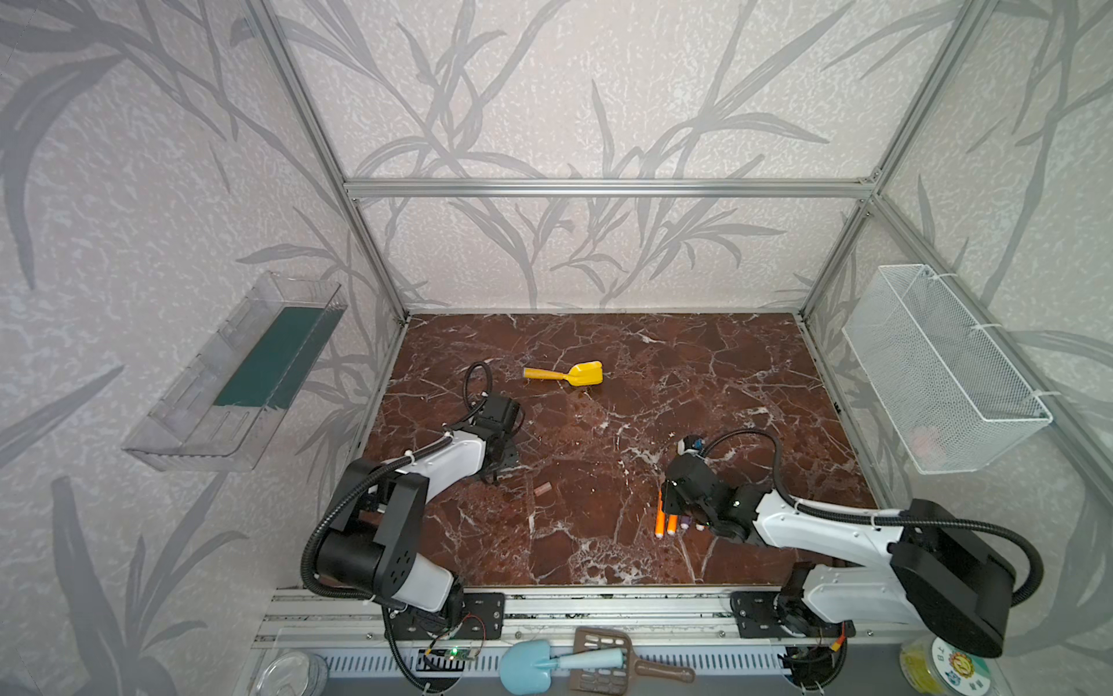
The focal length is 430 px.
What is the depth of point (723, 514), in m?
0.639
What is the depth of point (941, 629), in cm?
44.6
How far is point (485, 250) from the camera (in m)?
1.125
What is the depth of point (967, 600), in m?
0.418
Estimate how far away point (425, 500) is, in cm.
48.4
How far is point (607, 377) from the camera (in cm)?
109.0
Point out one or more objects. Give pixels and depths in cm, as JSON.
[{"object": "yellow toy shovel", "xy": [585, 373], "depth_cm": 110.2}, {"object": "white wire mesh basket", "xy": [965, 405], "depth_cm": 62.2}]
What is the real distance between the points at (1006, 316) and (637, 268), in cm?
74.7
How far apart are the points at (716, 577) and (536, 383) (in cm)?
58.1
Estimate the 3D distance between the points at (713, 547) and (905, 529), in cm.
42.0
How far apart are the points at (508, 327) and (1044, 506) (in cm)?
111.4
